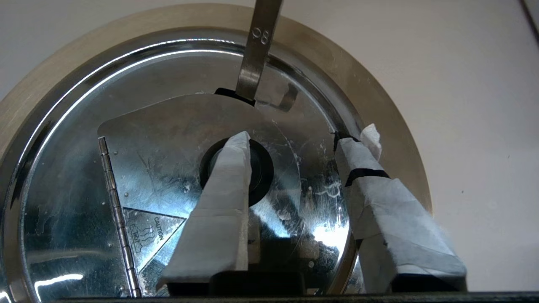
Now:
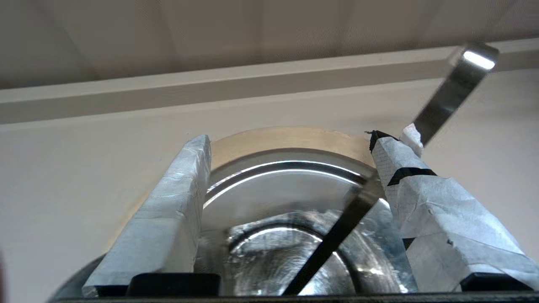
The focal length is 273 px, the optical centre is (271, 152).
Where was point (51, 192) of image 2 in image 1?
out of view
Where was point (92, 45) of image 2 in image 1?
out of view
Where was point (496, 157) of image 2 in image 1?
[445, 36]
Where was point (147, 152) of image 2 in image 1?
[37, 27]
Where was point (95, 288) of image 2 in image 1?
on the gripper
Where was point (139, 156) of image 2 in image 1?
[28, 32]
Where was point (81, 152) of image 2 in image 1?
out of view
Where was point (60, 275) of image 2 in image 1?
out of view
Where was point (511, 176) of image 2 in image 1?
[457, 55]
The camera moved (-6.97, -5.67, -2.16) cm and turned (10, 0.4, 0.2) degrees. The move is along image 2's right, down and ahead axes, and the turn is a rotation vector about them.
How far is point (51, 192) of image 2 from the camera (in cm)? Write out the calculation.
In image 1: out of view, so can't triangulate
Depth ≈ 21.9 cm
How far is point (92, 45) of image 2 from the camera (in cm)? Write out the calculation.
In image 1: out of view, so can't triangulate
Depth ≈ 23.4 cm
